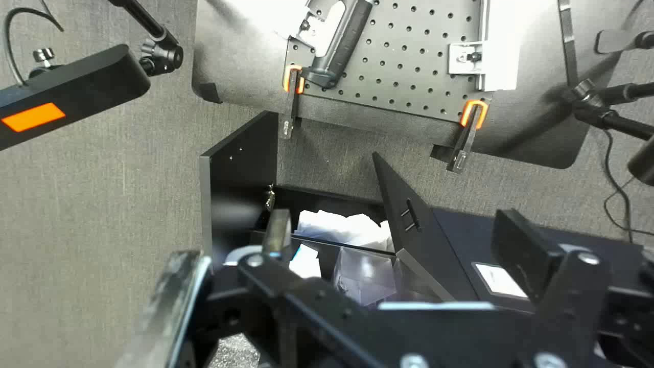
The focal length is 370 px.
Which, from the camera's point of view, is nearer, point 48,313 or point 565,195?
point 565,195

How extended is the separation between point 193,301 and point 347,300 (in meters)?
0.039

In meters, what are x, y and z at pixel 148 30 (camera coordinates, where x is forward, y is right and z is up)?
(0.478, -0.229, 0.197)

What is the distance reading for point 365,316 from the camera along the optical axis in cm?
8.3

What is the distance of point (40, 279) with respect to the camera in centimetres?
184.7

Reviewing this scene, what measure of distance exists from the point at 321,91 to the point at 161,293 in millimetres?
499

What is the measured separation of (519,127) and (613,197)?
1.260 m

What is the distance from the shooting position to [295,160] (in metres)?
1.580

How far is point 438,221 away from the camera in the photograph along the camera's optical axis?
1.393m

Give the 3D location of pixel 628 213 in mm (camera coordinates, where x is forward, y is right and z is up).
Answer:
(1521, 1214, -113)

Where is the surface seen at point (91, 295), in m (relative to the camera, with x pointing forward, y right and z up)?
(1.859, -1.173, -0.546)

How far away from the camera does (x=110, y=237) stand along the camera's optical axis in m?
1.736

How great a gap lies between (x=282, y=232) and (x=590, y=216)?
1.770 metres

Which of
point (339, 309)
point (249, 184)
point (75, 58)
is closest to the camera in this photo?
point (339, 309)

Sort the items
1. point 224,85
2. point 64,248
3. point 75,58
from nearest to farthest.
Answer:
point 224,85 < point 75,58 < point 64,248

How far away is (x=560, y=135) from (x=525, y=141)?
0.169 ft

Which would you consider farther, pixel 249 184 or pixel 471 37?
pixel 249 184

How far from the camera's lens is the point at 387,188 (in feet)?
3.477

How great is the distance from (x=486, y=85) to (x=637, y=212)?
1.463 meters

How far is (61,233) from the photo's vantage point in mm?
1746

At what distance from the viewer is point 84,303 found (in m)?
1.881

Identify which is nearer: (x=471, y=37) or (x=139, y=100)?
(x=471, y=37)

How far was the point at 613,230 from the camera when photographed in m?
1.543
